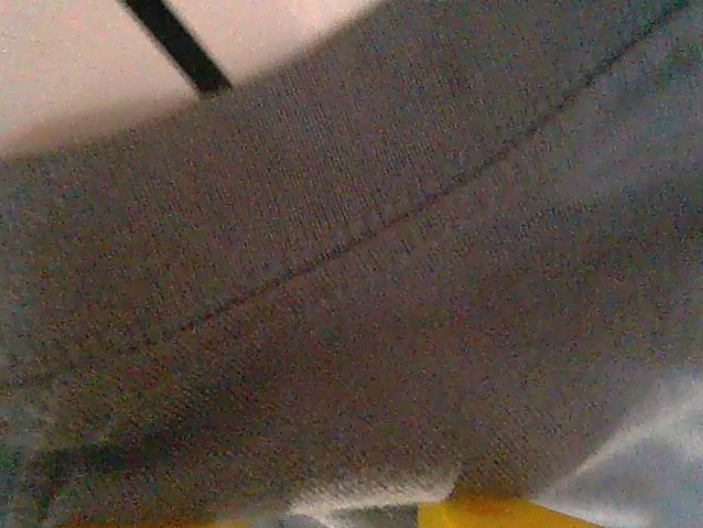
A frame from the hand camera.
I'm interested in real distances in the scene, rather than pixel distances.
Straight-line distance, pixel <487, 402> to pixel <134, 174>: 6cm.
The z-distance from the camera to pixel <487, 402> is 9cm.
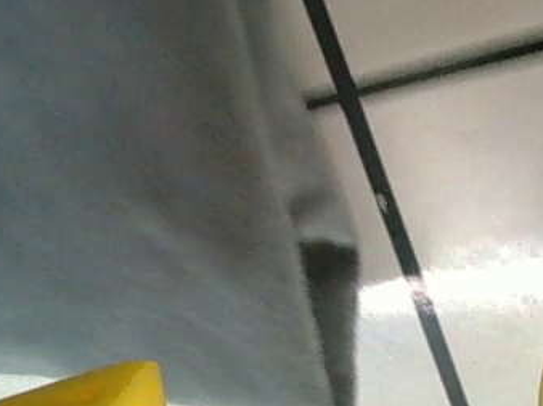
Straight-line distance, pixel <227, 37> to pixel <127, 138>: 3cm.
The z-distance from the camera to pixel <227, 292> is 14cm.
